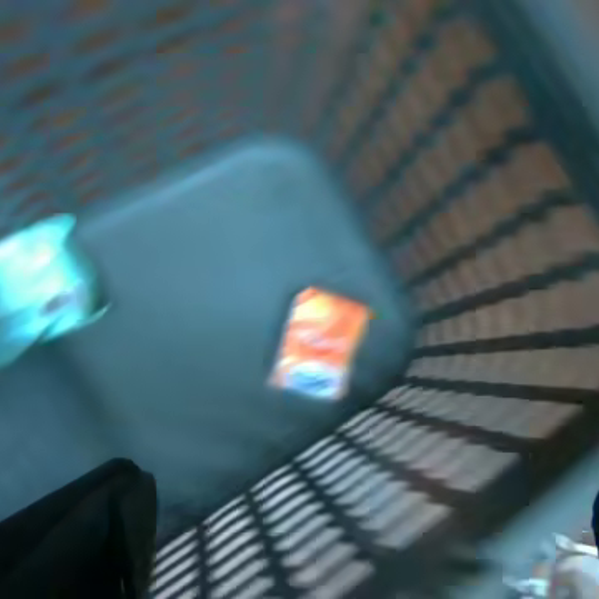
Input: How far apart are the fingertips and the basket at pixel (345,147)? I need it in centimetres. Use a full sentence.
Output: Measured from the fingertips, the basket at pixel (345,147) is 33 centimeters away.
